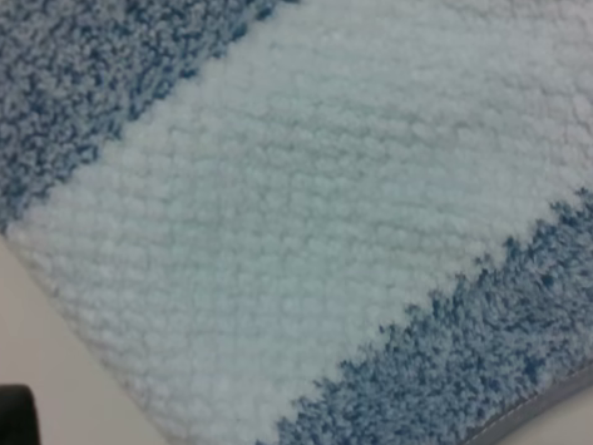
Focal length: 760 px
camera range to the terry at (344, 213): 21 cm
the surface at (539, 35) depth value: 20 cm
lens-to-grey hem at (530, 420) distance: 22 cm
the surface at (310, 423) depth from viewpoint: 21 cm
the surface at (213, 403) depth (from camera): 21 cm
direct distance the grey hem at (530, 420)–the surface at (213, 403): 9 cm
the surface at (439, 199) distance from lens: 21 cm
